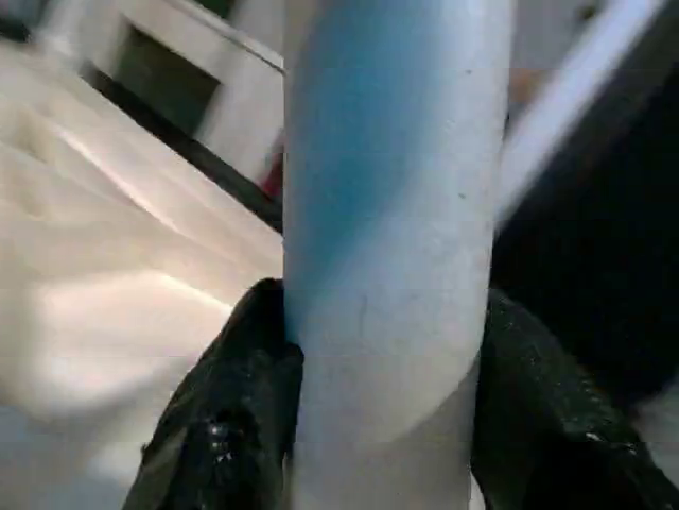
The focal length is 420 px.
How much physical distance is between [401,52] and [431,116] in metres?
0.012

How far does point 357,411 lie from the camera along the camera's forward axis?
79 millimetres

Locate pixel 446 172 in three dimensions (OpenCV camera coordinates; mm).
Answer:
(19, -15, 75)

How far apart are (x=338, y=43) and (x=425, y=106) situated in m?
0.019

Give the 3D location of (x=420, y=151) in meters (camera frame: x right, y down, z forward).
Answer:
(0.014, -0.019, 0.073)

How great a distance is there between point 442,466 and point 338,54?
80 millimetres

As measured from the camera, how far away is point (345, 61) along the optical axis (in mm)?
72

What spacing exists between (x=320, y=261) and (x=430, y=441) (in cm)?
4.1

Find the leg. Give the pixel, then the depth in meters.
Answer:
[394, 159], 0.073 meters

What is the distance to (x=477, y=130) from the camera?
76 mm

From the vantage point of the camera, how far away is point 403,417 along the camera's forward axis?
0.079m

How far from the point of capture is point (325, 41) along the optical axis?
0.073m

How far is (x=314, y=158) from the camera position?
0.077 m

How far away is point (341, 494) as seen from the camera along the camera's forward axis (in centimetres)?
8.0

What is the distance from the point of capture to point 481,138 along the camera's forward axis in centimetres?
7.7
